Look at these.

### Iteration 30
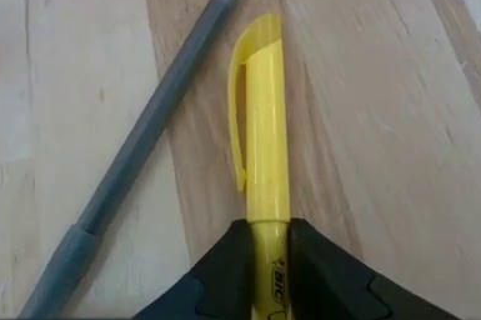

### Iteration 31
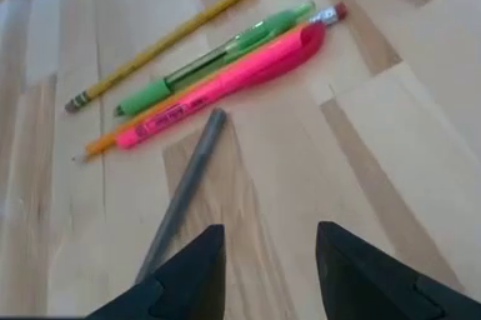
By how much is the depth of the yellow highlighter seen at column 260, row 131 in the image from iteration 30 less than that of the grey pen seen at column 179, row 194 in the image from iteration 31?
10.9 centimetres

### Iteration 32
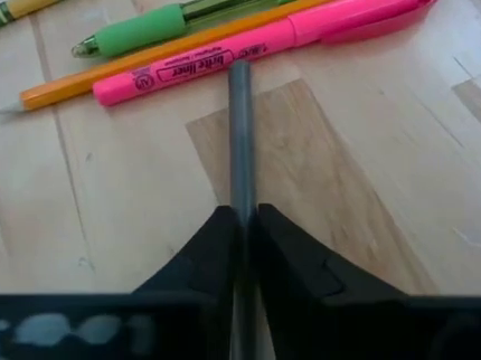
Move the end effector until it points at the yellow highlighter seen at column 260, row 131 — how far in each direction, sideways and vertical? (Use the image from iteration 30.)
0.4 centimetres left, then 3.0 centimetres up
